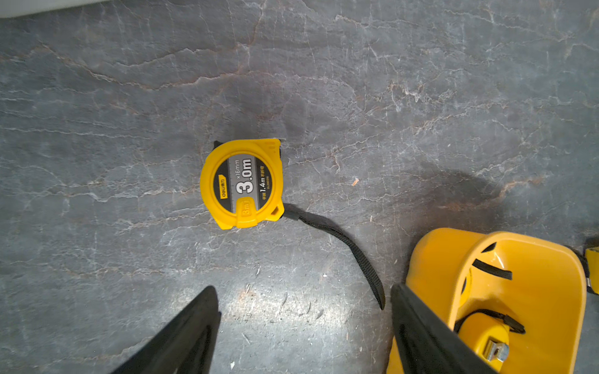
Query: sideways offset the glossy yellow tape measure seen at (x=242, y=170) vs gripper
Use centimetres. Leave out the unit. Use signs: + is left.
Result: 4.2
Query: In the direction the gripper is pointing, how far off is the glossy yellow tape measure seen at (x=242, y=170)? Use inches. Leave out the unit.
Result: 2.8
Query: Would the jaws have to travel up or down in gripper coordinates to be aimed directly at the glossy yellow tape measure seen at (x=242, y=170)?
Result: up
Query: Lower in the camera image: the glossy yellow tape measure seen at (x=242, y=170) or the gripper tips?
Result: the gripper tips
